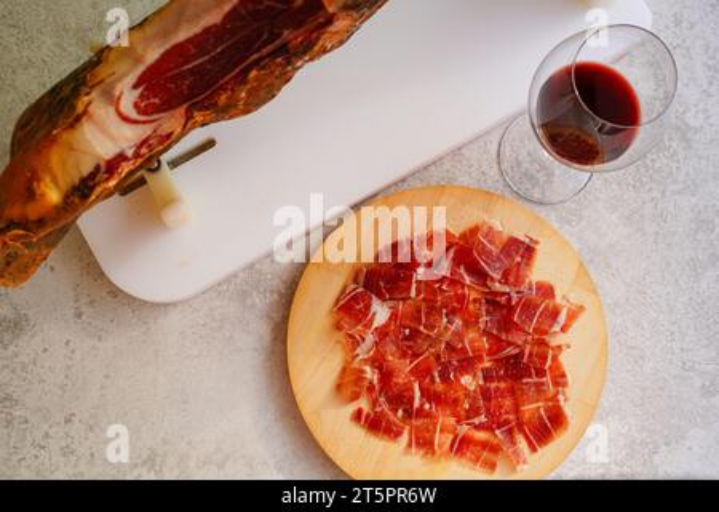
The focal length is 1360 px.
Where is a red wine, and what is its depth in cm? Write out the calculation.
Pixel: (588, 114)
Endpoints: (542, 87), (633, 140)
Size in pixels = sqrt((633 - 542)^2 + (140 - 87)^2) = 105 px
True size: about 7.3 cm
Distance = focal length * true size / size in pixels = 1360 * 7.3 / 105 = 94.6 cm
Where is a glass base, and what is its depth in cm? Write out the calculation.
Pixel: (536, 168)
Endpoints: (502, 136), (569, 199)
Size in pixels = sqrt((569 - 502)^2 + (199 - 136)^2) = 92 px
True size: about 7.0 cm
Distance = focal length * true size / size in pixels = 1360 * 7.0 / 92 = 103.5 cm
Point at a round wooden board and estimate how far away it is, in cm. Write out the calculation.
Pixel: (329, 346)
Endpoints: (294, 394), (595, 288)
Size in pixels = sqrt((595 - 294)^2 + (394 - 288)^2) = 319 px
True size: about 23.7 cm
Distance = focal length * true size / size in pixels = 1360 * 23.7 / 319 = 101.0 cm
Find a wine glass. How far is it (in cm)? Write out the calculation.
Pixel: (590, 112)
Endpoints: (513, 189), (659, 39)
Size in pixels = sqrt((659 - 513)^2 + (189 - 39)^2) = 209 px
True size: about 14.5 cm
Distance = focal length * true size / size in pixels = 1360 * 14.5 / 209 = 94.4 cm
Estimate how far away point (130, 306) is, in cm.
102.2
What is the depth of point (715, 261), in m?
1.061
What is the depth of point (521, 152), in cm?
104.3
